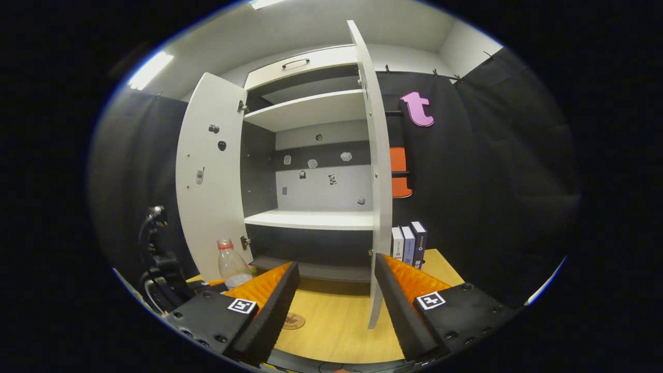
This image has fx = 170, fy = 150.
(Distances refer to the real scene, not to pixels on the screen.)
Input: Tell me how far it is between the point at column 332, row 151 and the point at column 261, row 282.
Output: 30.0 inches
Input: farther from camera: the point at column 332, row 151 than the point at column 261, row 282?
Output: yes
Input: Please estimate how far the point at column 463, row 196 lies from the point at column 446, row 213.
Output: 6.6 inches
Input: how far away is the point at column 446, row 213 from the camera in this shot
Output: 33.5 inches
